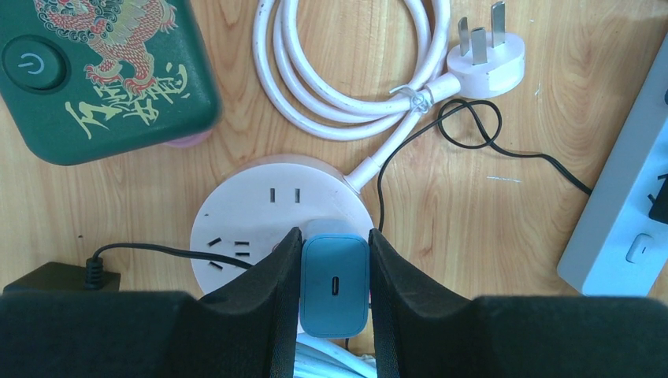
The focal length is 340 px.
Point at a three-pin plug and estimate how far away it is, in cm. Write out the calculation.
Position in the image: (485, 59)
Opposite edges: (473, 29), (503, 93)
Size in the image = sqrt((503 - 473)^2 + (93 - 29)^2) = 71 px
True size: about 3.4 cm
Distance from the camera = focal length * true size / size in the image = 340 * 3.4 / 71 = 16.3 cm
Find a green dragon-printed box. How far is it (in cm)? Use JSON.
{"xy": [94, 71], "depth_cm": 9.7}
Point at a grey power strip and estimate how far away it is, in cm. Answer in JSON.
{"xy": [630, 213], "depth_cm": 19.1}
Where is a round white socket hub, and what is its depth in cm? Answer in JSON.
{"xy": [252, 206], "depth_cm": 17.4}
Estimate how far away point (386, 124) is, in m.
0.188
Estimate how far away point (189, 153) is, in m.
0.194
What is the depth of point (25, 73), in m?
0.091
